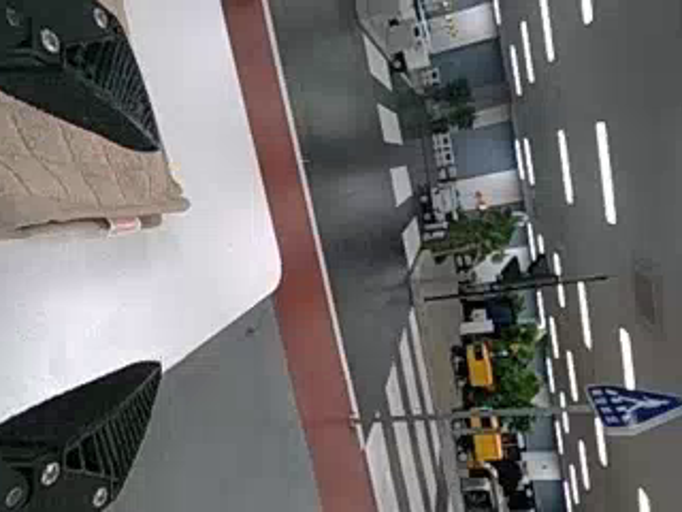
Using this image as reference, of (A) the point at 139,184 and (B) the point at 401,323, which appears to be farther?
(B) the point at 401,323

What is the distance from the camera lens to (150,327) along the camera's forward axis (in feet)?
1.10

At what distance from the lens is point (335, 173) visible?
3.95 m

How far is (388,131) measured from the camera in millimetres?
7111

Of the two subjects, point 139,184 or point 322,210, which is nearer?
point 139,184

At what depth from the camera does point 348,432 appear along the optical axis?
323.6cm

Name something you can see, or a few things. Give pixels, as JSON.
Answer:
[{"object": "little label", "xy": [126, 225]}]

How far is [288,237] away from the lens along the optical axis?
110.65 inches

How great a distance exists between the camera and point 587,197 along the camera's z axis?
23.021 ft

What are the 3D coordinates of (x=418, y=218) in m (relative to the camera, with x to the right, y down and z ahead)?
(1.482, -0.714, 8.862)

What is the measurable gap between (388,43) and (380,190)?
11.976 ft

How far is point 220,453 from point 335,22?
449.8cm

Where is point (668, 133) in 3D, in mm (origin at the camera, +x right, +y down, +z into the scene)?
(2774, -1041, 3907)

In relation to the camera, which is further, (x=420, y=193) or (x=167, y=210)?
(x=420, y=193)

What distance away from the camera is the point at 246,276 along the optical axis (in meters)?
0.48

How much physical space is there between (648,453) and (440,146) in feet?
34.81

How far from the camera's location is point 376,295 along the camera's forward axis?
462.2 cm

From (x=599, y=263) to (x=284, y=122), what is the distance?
584.2 cm
